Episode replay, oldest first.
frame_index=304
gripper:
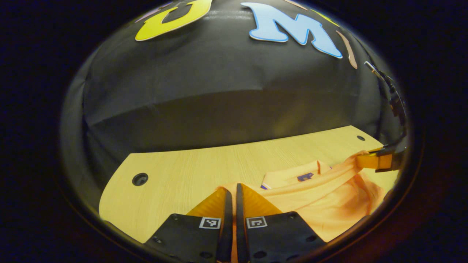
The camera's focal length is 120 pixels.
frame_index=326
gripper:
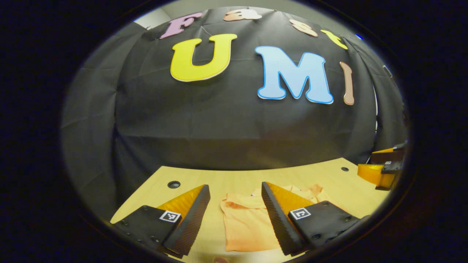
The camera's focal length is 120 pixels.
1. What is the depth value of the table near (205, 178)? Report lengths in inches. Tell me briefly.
Somewhere near 17.6 inches.
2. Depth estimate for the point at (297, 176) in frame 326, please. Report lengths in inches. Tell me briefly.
Maybe 17.2 inches.
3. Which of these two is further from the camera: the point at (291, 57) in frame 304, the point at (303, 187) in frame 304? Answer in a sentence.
The point at (291, 57) in frame 304 is further.
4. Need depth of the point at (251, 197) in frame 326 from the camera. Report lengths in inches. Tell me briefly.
12.9 inches, roughly.
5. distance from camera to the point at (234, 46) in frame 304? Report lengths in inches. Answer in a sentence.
I'd estimate 8.2 inches.
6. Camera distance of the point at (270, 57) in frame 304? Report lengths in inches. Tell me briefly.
Depth: 8.8 inches.
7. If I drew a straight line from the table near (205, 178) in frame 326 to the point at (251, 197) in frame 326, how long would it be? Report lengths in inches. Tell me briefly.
8.4 inches
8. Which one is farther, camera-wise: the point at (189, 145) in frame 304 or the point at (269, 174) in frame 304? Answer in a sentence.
The point at (189, 145) in frame 304 lies farther out.
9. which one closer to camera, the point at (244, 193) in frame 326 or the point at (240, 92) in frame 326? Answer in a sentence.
That would be the point at (244, 193) in frame 326.
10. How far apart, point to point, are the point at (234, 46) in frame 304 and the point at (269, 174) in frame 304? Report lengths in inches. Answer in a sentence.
They're about 13.7 inches apart.
